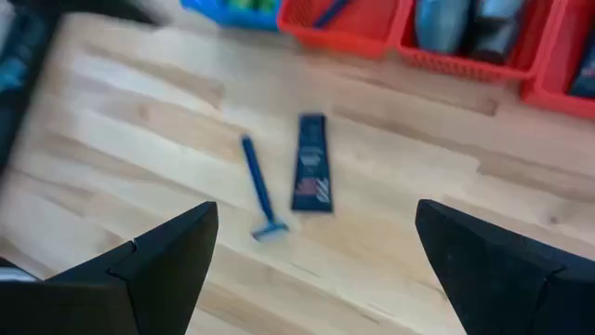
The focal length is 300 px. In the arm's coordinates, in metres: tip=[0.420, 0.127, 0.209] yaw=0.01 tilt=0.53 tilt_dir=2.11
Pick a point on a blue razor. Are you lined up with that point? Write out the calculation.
Blue razor: at (257, 188)
Spot straight below the gripper: (366, 203)
Offset right in the picture ≈ -0.116 m
Offset up in the picture ≈ 0.017 m
Picture right, in the arm's axes = (cos(yaw), sin(yaw)) = (cos(0.01), sin(0.01)) = (1.000, 0.010)
Picture up, in the arm's axes = (-sin(yaw), cos(yaw)) = (-0.010, 1.000)
Move = offset right * picture right + offset up * picture up = -0.116 * (1.000, 0.010) + 0.017 * (-0.010, 1.000) = (-0.116, 0.016) m
Goal = tip + move = (0.420, 0.127) + (-0.116, 0.016) = (0.304, 0.143) m
Distance to move = sqrt((-0.116)^2 + 0.016^2) = 0.117 m
Lined up (within 0.02 m)? 0.117 >= 0.02, so no
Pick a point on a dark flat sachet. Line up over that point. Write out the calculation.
Dark flat sachet: at (311, 163)
Spot straight below the gripper: (366, 203)
Offset right in the picture ≈ -0.053 m
Offset up in the picture ≈ 0.042 m
Picture right, in the arm's axes = (cos(yaw), sin(yaw)) = (cos(0.01), sin(0.01)) = (1.000, 0.010)
Picture up, in the arm's axes = (-sin(yaw), cos(yaw)) = (-0.010, 1.000)
Move = offset right * picture right + offset up * picture up = -0.053 * (1.000, 0.010) + 0.042 * (-0.010, 1.000) = (-0.053, 0.041) m
Goal = tip + move = (0.420, 0.127) + (-0.053, 0.041) = (0.367, 0.168) m
Distance to move = sqrt((-0.053)^2 + 0.041^2) = 0.067 m
Lined up to begin with (within 0.02 m)? 0.067 >= 0.02, so no
